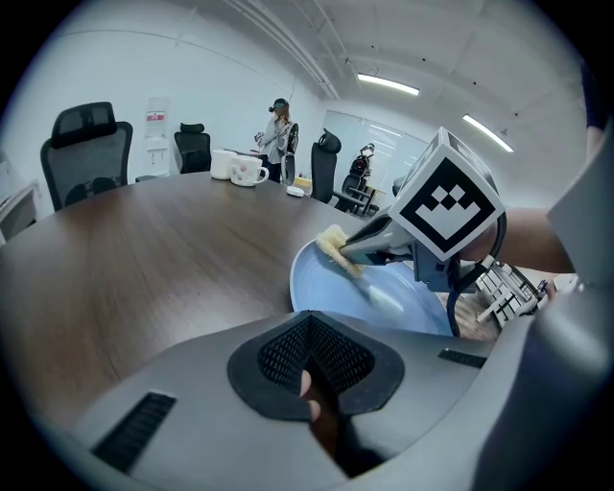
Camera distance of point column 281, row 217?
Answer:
~33.3 cm
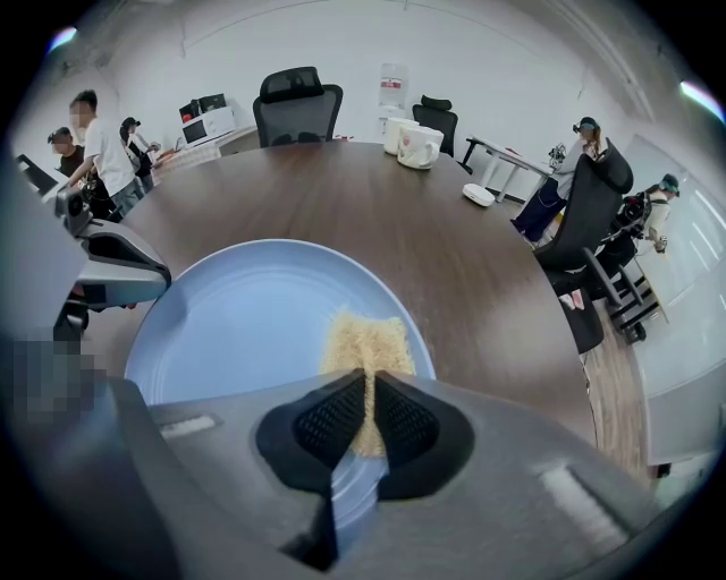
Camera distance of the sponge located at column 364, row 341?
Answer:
~11.9 cm
